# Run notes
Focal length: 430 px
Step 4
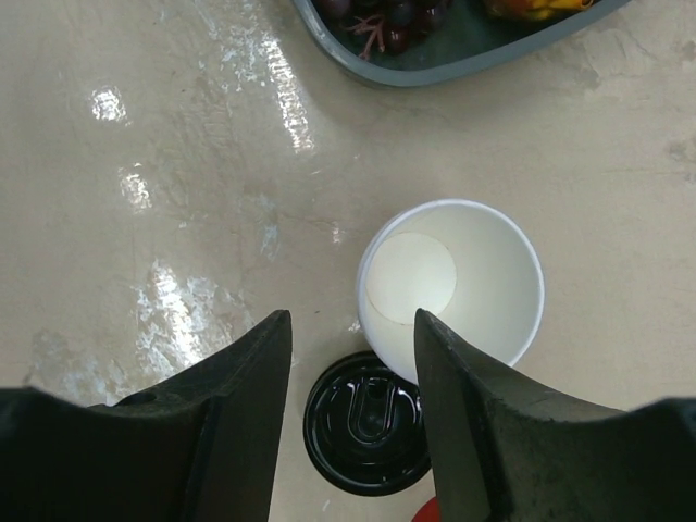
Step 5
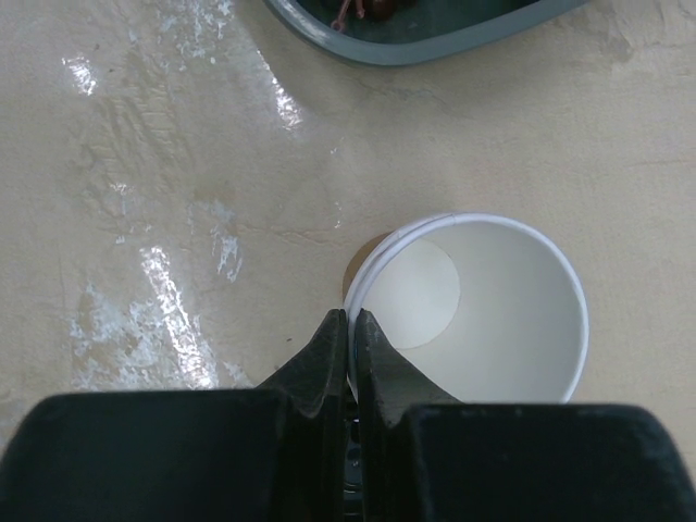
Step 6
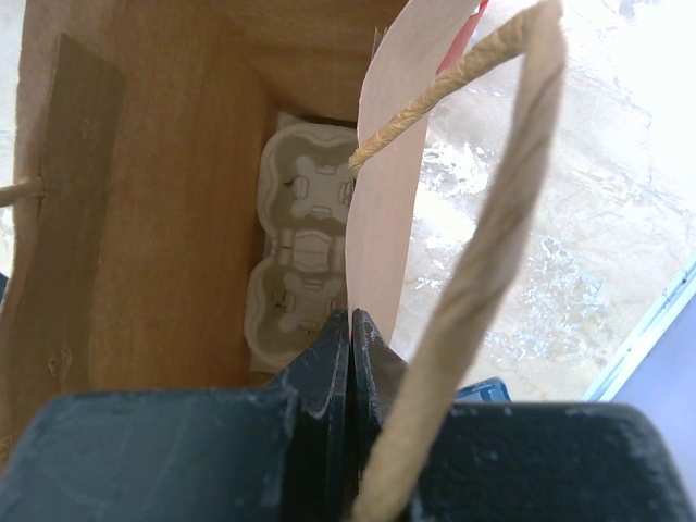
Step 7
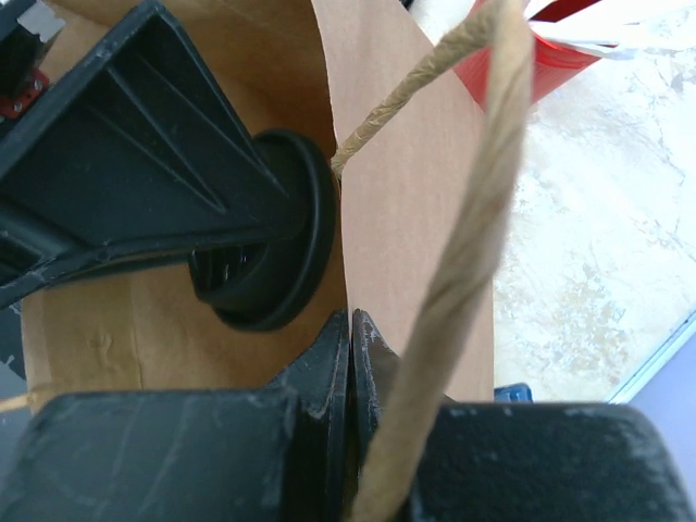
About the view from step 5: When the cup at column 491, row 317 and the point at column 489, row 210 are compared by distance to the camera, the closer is the cup at column 491, row 317.
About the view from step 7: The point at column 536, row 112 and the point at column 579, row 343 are 249 millimeters apart.
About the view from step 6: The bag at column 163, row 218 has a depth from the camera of 207 millimeters.
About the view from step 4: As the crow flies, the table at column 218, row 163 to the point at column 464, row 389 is 249 millimeters.
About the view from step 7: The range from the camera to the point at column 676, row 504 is 29 millimeters.
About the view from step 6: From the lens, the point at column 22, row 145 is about 133 millimeters away.
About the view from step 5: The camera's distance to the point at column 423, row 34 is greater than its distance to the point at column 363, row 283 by 84 millimeters.
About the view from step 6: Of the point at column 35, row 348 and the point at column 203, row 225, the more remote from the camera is the point at column 203, row 225.
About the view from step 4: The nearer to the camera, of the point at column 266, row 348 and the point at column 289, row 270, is the point at column 266, row 348.
